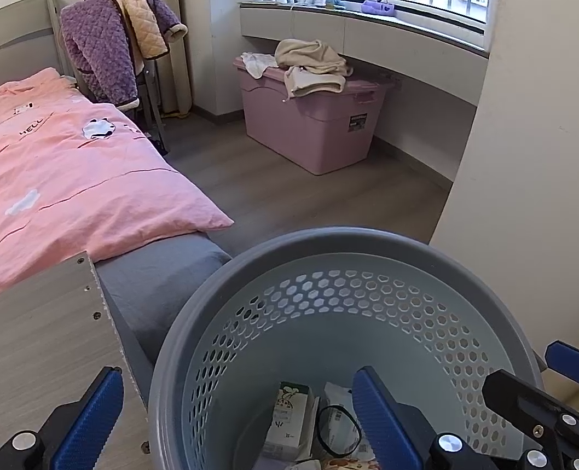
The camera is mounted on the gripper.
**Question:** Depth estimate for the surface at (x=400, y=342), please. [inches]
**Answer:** 11.9

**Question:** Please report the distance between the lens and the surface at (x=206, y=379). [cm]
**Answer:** 21.2

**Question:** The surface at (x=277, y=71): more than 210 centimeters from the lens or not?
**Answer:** No.

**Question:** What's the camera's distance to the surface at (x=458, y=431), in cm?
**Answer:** 23.5

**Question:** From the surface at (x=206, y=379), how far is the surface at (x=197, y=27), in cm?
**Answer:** 203.2

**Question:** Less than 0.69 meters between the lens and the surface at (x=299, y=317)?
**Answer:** Yes.

